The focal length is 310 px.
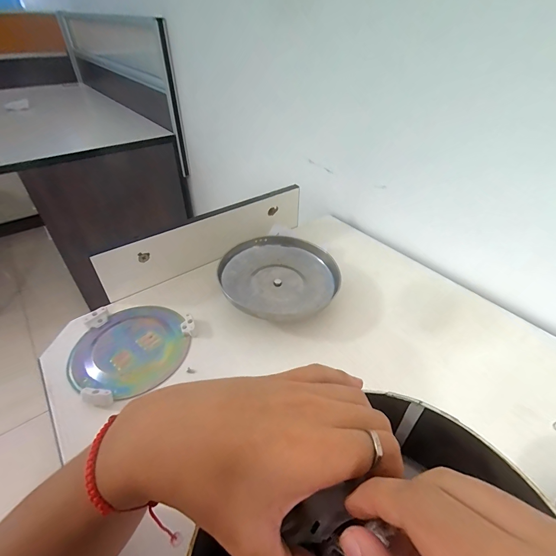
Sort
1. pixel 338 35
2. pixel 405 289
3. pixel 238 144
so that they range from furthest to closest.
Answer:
pixel 238 144 → pixel 338 35 → pixel 405 289

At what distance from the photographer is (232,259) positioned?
53.1 cm

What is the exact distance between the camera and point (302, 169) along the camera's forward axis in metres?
1.542

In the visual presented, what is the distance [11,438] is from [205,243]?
1.068 meters

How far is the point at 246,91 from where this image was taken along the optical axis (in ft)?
4.002

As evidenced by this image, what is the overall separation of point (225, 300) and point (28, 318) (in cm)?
141.4

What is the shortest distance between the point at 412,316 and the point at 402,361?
0.308 feet

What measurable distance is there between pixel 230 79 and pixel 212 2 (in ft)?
0.691

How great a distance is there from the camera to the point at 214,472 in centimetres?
15.4

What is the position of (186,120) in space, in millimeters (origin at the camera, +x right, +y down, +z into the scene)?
(-334, -577, 1151)

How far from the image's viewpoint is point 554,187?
2.981 feet

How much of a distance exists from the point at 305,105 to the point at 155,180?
73.3 centimetres

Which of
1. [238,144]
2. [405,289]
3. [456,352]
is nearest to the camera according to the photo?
[456,352]

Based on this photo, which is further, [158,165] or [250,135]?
[250,135]

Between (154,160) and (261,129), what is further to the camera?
(261,129)

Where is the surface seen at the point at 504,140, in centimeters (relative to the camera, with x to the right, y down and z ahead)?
(67.6, -41.2, 93.9)

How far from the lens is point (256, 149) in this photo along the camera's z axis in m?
1.509

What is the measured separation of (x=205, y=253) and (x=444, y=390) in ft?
1.395

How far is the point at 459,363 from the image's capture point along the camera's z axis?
43.4 centimetres

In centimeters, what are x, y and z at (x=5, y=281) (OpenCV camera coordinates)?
(-123.0, 1.7, 141.8)

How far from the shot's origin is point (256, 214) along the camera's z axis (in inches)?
23.32

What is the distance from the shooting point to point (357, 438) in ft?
0.552

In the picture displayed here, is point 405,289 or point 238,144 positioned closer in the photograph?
point 405,289
